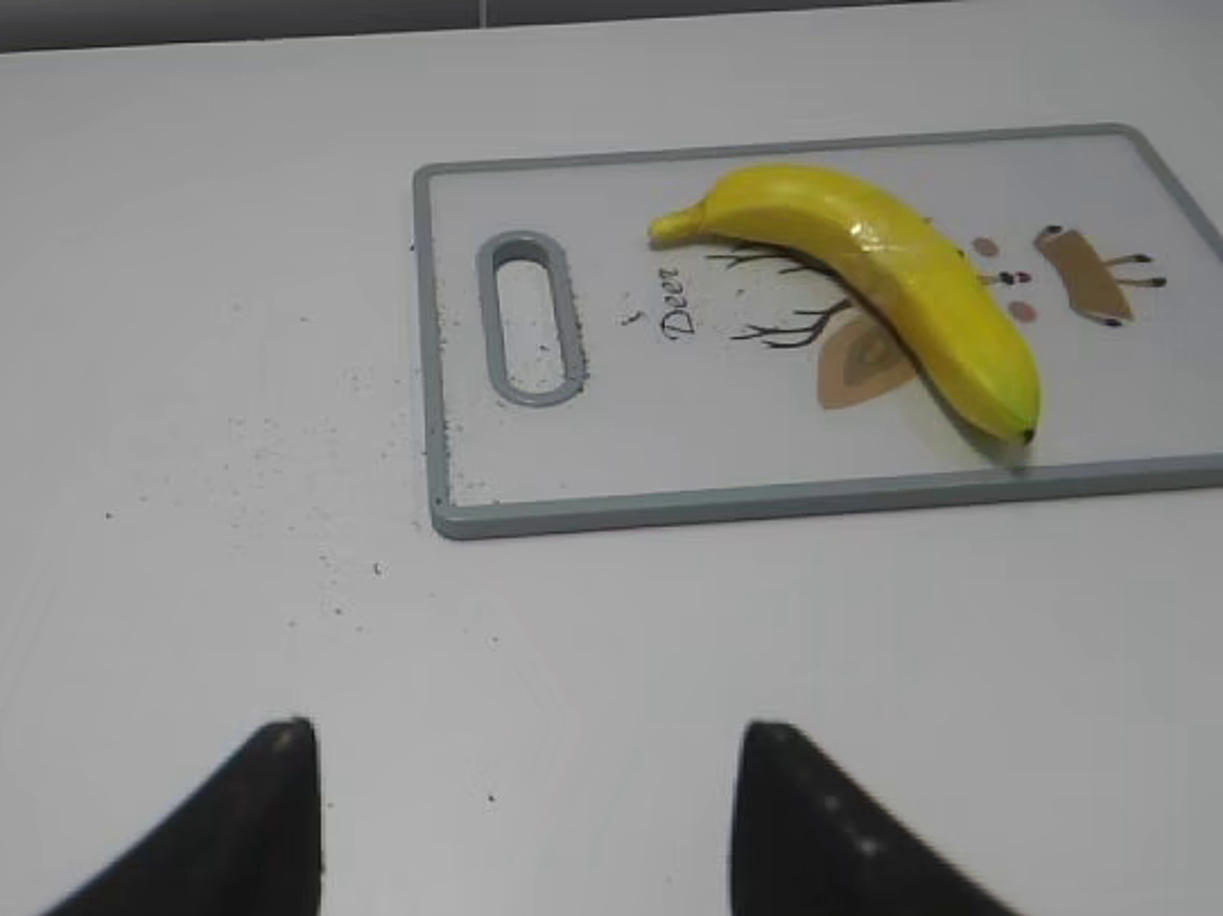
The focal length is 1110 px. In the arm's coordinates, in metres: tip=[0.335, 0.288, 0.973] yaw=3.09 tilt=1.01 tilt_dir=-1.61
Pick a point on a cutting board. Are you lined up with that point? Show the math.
Cutting board: at (618, 383)
Where the gripper would land, going straight down: below the picture
Gap right in the picture ≈ 0.037 m
Gap up in the picture ≈ 0.271 m
Picture right, in the arm's axes = (cos(yaw), sin(yaw)) = (cos(3.09), sin(3.09)) = (-0.999, 0.052)
Picture up, in the arm's axes = (-sin(yaw), cos(yaw)) = (-0.052, -0.999)
Move = gap right · picture right + gap up · picture up = 0.037 · (-0.999, 0.052) + 0.271 · (-0.052, -0.999) = (-0.051, -0.269) m
Target = tip + move = (0.335, 0.288) + (-0.051, -0.269) = (0.284, 0.019) m
Distance to move = √((-0.051)² + (-0.269)²) = 0.274 m
Lined up (within 0.02 m)? 0.274 ≥ 0.02, so no
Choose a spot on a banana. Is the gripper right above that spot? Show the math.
Banana: at (833, 215)
Where the gripper would land, going straight down: below the picture
Gap right in the picture ≈ 0.128 m
Gap up in the picture ≈ 0.335 m
Picture right, in the arm's axes = (cos(yaw), sin(yaw)) = (cos(3.09), sin(3.09)) = (-0.999, 0.052)
Picture up, in the arm's axes = (-sin(yaw), cos(yaw)) = (-0.052, -0.999)
Move = gap right · picture right + gap up · picture up = 0.128 · (-0.999, 0.052) + 0.335 · (-0.052, -0.999) = (-0.145, -0.328) m
Target = tip + move = (0.335, 0.288) + (-0.145, -0.328) = (0.190, -0.040) m
Distance to move = √((-0.145)² + (-0.328)²) = 0.359 m
Lined up (within 0.02 m)? 0.359 ≥ 0.02, so no
